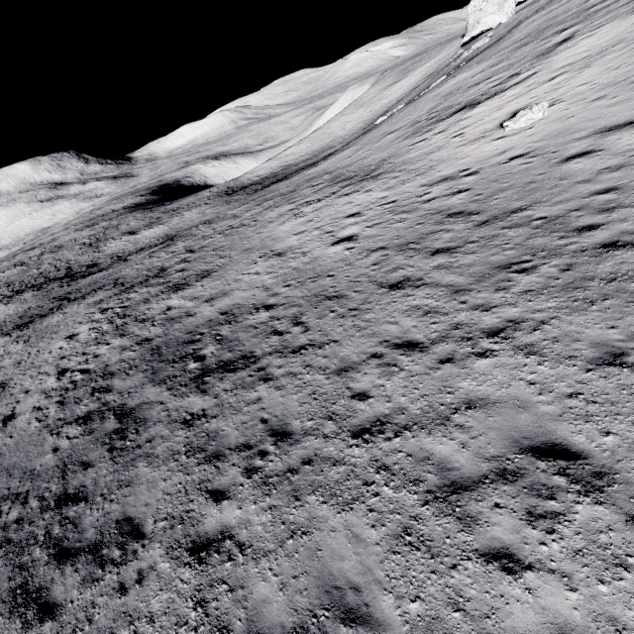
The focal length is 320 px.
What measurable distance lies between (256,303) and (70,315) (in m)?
20.7

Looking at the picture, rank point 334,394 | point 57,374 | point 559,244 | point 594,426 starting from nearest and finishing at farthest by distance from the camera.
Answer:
1. point 594,426
2. point 334,394
3. point 559,244
4. point 57,374

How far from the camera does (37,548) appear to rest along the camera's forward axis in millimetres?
8258

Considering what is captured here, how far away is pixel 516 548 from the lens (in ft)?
15.4

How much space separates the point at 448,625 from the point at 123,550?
6996 millimetres

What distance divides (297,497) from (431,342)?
16.6ft

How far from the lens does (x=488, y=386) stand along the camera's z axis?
270 inches

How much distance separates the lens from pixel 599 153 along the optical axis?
11.6m

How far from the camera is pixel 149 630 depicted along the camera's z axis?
5.77 metres

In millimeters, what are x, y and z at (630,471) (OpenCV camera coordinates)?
(4798, 2358, 4852)

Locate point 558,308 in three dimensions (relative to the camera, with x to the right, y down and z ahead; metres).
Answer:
(5.78, -0.20, 7.60)

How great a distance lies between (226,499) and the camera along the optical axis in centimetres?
729

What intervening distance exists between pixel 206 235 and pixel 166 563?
30507 mm

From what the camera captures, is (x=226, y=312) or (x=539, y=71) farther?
(x=539, y=71)

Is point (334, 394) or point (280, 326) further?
point (280, 326)

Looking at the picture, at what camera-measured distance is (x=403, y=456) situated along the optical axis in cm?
646

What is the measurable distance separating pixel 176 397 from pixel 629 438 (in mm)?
11882

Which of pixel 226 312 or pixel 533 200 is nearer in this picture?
pixel 533 200

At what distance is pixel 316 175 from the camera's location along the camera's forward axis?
3259 cm

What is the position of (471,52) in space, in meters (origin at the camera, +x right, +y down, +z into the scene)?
(20.80, -35.79, 42.81)

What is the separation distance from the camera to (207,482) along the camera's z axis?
7.88 meters

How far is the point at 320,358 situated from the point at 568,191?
10.2 metres

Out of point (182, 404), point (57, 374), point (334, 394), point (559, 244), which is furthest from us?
point (57, 374)
